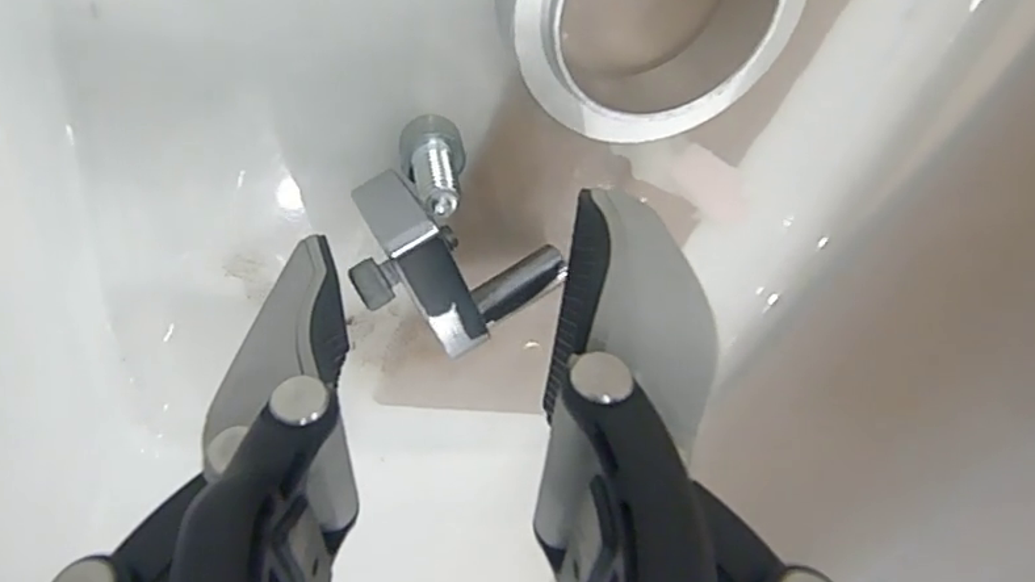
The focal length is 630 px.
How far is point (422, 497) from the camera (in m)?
0.226
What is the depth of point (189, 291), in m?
0.144
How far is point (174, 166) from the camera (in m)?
0.123
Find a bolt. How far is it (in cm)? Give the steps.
Location: (434, 156)
Edge pixels: (423, 116), (448, 219)
Apparent size = √((448 - 423)² + (219 - 116)²) = 106 px
True size ≈ 2.1 cm
Distance = focal length × true size / apparent size = 630 × 2.1 / 106 = 12.5 cm
